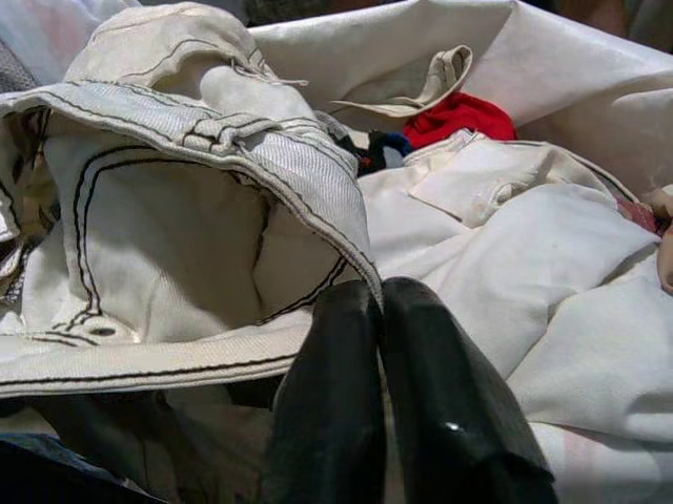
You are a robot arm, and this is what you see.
the depth at the point at [573, 462]?
=> 5.6 inches
In terms of depth, which comes first from the camera: the point at [340, 127] or the point at [361, 319]?
=> the point at [361, 319]
Along the viewing direction, how far away is the point at [352, 334]?
=> 2.8 inches
Estimate the true distance between the point at [563, 439] and the point at [352, 334].
=> 4.5 inches
Is the point at [563, 439] nearer to the point the photo was taken from than the point at [386, 221]?
=> yes
